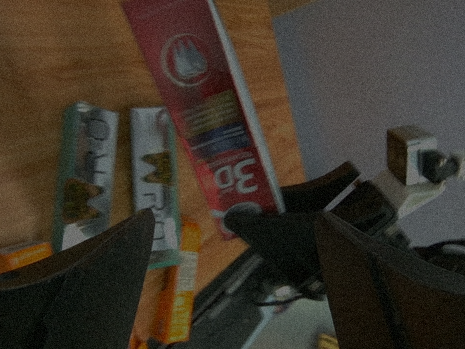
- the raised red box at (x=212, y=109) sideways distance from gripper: Left 0.017 meters
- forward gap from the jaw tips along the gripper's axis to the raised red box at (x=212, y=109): 0.100 meters
